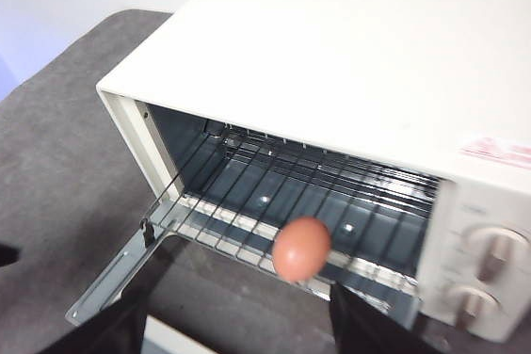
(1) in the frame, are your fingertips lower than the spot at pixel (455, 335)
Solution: No.
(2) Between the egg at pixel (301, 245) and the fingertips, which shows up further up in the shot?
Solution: The egg at pixel (301, 245).
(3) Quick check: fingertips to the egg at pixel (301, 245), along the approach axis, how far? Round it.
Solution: Around 20 cm.
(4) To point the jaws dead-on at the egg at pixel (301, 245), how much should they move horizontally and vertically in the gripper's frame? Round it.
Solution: Right: 5 cm / down: 9 cm.
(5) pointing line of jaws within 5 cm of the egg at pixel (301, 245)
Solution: No.
